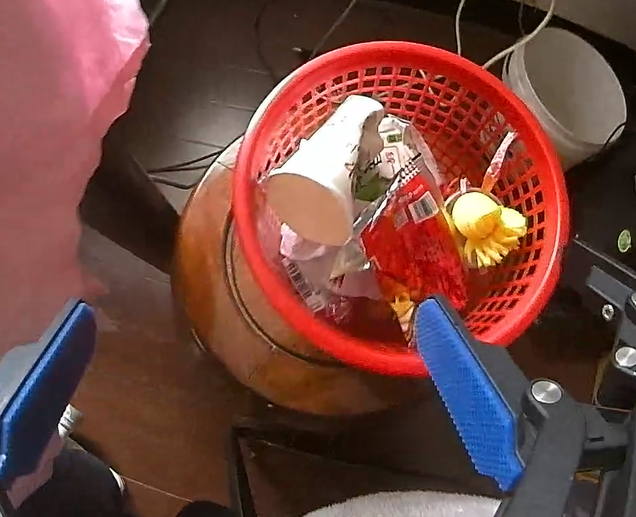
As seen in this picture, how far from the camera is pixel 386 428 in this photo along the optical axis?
0.763m

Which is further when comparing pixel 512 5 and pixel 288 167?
pixel 512 5

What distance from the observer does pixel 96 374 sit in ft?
2.424

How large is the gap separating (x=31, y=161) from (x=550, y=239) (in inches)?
11.67

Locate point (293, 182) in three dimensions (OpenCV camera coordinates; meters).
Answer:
(-0.014, -0.042, 0.239)

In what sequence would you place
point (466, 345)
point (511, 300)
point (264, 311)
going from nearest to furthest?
1. point (466, 345)
2. point (511, 300)
3. point (264, 311)

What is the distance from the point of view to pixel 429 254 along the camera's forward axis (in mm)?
277

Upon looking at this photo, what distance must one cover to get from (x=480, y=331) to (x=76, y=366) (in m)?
0.218

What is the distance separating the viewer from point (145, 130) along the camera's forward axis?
83.9cm

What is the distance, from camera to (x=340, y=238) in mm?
263

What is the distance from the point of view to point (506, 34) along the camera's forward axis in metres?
0.961

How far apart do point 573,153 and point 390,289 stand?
60.0 centimetres

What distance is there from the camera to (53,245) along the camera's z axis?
0.204 metres

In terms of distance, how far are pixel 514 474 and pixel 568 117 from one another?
0.962 metres

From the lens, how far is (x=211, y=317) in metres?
0.406

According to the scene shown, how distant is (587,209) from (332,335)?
683 millimetres

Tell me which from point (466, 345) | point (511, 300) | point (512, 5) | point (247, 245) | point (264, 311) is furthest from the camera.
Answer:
point (512, 5)

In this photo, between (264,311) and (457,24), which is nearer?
(264,311)

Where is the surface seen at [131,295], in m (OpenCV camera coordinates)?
(-0.355, 0.079, 0.779)

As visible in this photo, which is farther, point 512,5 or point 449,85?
point 512,5

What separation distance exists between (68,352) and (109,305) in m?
0.766

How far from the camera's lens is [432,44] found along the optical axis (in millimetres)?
931

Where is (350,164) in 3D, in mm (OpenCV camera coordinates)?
(19, -52, 238)
